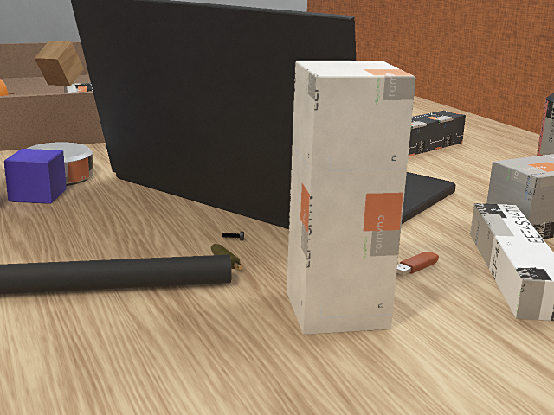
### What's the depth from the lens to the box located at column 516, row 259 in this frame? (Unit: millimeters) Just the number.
581

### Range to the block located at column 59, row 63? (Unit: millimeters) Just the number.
1175

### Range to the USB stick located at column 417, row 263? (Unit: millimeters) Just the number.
635

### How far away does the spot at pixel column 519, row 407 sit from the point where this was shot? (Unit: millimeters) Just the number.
448

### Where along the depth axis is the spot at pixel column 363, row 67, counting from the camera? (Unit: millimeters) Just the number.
499

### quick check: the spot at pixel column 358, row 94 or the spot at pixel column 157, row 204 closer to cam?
spot at pixel column 358, row 94

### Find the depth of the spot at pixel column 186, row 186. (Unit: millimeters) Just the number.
795

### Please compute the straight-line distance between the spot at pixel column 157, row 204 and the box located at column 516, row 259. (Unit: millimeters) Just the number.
396

